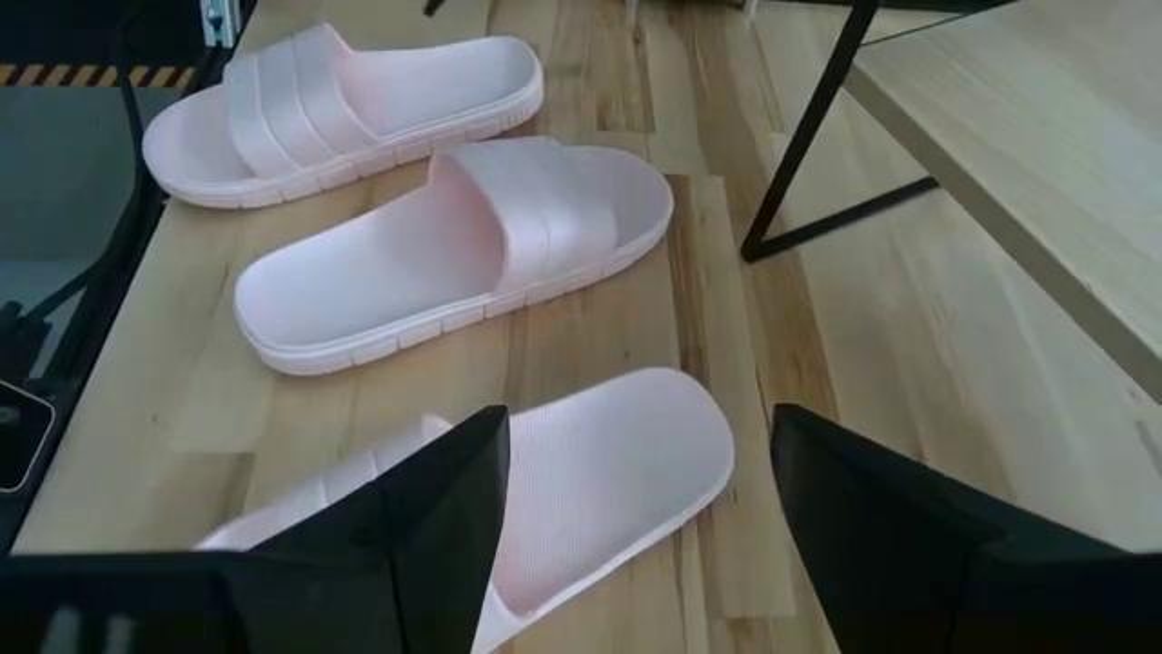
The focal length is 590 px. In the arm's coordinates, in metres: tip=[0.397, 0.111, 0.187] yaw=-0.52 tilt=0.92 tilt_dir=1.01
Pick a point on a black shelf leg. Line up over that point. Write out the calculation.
Black shelf leg: pixel (805, 137)
Going straight down, the gripper lands at: (595, 584)
Error right in the image ≈ 0.102 m
Error up in the image ≈ 0.197 m
Image right, in the arm's axes = (cos(yaw), sin(yaw)) = (cos(-0.52), sin(-0.52)) = (0.868, -0.497)
Image up, in the arm's axes = (-sin(yaw), cos(yaw)) = (0.497, 0.868)
Move = error right · image right + error up · image up = 0.102 · (0.868, -0.497) + 0.197 · (0.497, 0.868) = (0.186, 0.120) m
New position = tip + move = (0.397, 0.111) + (0.186, 0.120) = (0.583, 0.231) m
Distance to move = √(0.186² + 0.120²) = 0.221 m
Lined up before the move (within 0.02 m)? 0.221 ≥ 0.02, so no
